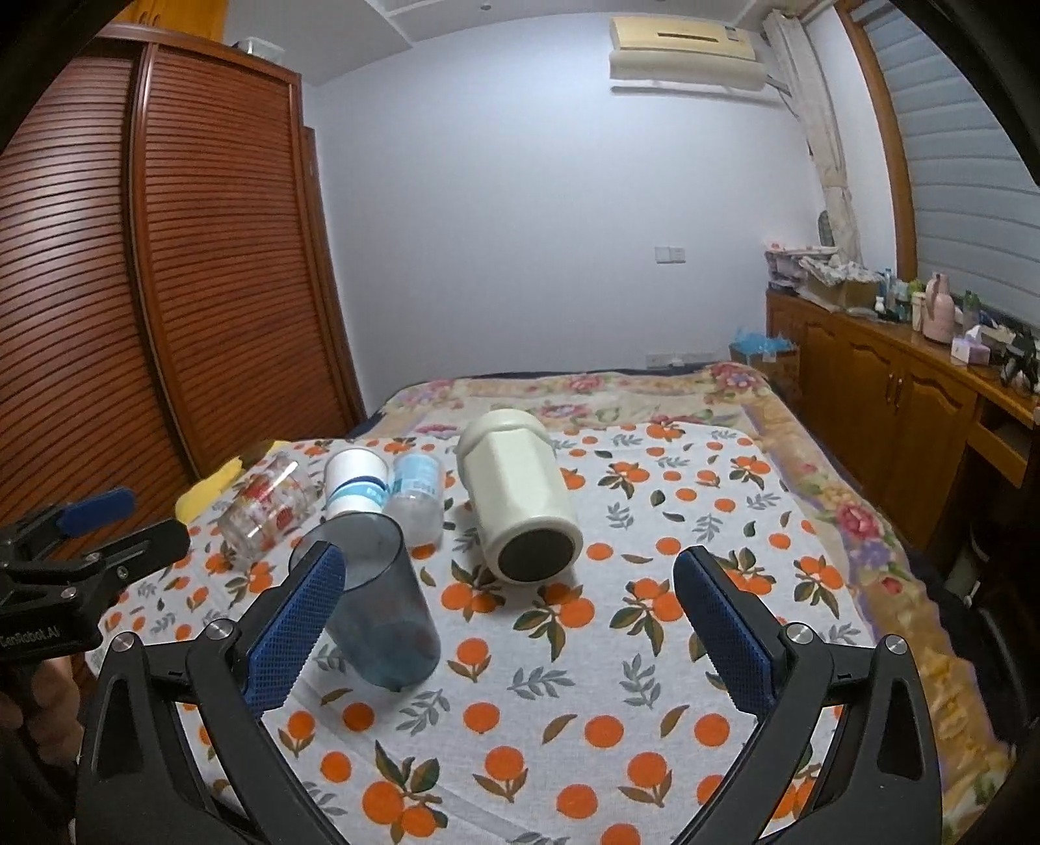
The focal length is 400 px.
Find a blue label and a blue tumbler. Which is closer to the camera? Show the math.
Blue label: pixel (416, 473), depth: about 34.7 cm
Blue tumbler: pixel (381, 623), depth: about 18.5 cm
Depths: 18.5 < 34.7
Closer to the camera: blue tumbler
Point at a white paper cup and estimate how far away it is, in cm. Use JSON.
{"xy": [355, 473], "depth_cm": 34.8}
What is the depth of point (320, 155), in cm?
189.6
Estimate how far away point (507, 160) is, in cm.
182.9
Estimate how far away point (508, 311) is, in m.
2.222
